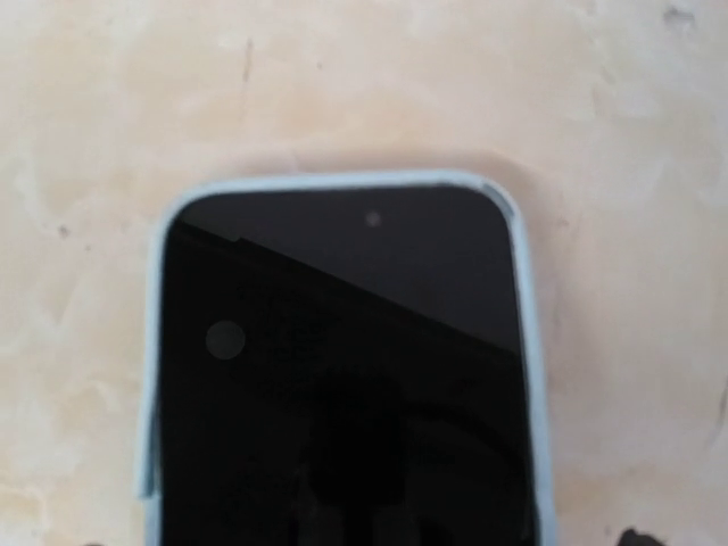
Question: I need to know if the pale blue case at x=520, y=296 is closer than 26 centimetres to the camera. Yes or no?
Answer: yes

Question: I need to know if the bench at x=341, y=80 is closer than 30 centimetres to the camera. Yes or no?
Answer: yes

Question: I need to know if the spot at pixel x=330, y=96 is closer than 30 centimetres to the camera. Yes or no?
Answer: yes

Question: I need to know if the spot at pixel x=168, y=353 is closer than 6 centimetres to the camera. Yes or no?
Answer: no

Question: I need to know if the spot at pixel x=628, y=445 is closer than 30 centimetres to the camera. Yes or no?
Answer: yes

